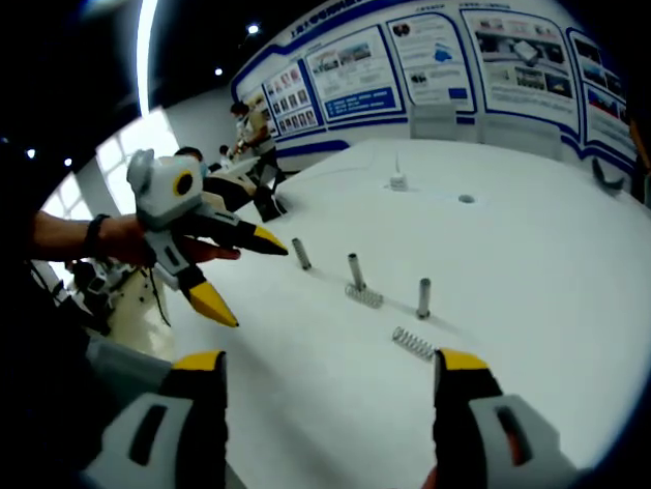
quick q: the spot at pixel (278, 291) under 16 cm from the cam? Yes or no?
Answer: No
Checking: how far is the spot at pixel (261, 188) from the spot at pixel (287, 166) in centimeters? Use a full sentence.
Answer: The distance from the spot at pixel (261, 188) to the spot at pixel (287, 166) is 347.3 cm.
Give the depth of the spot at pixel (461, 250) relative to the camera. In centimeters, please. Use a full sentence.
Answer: The estimated depth of the spot at pixel (461, 250) from the camera is 28.6 cm.
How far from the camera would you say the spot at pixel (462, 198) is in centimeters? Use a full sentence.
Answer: The range from the camera to the spot at pixel (462, 198) is 39.6 cm.
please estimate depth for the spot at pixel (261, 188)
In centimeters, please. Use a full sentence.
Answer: The spot at pixel (261, 188) is at a depth of 67.0 cm.
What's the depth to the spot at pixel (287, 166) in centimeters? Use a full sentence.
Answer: The image puts the spot at pixel (287, 166) at a depth of 385.6 cm.
